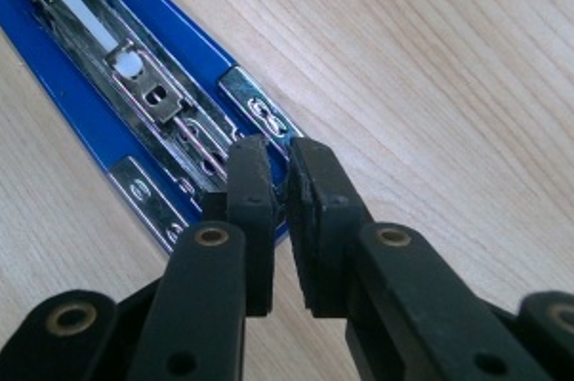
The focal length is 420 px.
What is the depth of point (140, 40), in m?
0.130
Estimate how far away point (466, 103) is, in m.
0.142
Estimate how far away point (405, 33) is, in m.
0.149
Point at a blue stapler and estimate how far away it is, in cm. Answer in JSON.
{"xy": [159, 100], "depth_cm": 12.7}
